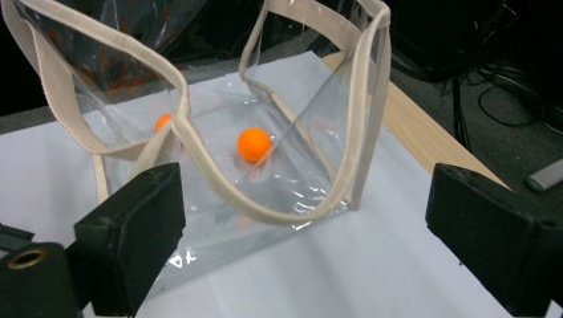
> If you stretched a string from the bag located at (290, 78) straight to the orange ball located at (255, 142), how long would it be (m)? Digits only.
0.164
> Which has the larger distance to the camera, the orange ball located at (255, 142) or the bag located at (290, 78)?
bag
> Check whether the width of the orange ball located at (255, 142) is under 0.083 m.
Yes
